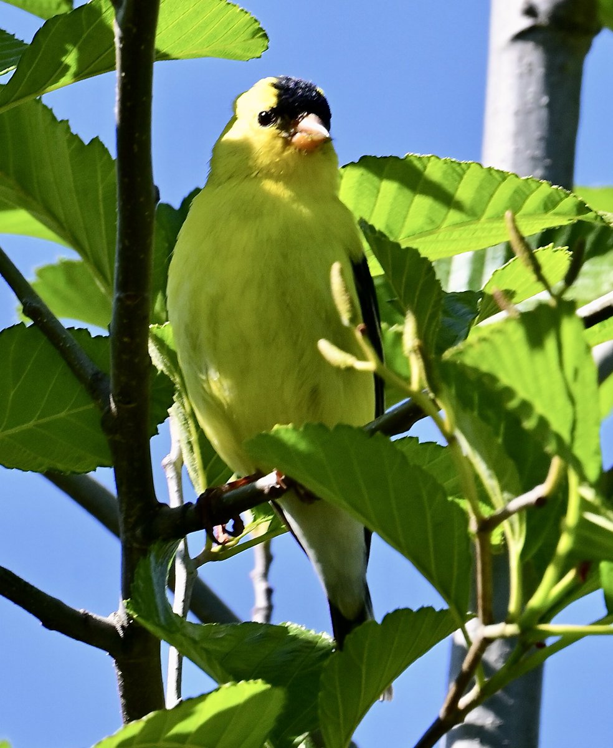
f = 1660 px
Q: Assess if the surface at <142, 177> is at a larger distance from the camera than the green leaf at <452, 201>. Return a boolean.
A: False
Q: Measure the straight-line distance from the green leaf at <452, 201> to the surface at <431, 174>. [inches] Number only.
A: 0.3
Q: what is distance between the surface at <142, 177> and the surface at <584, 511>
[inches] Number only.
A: 3.6
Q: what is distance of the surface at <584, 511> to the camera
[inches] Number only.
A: 8.8
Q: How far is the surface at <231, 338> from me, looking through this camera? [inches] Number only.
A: 14.1
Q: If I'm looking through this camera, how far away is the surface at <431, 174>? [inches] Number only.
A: 12.8
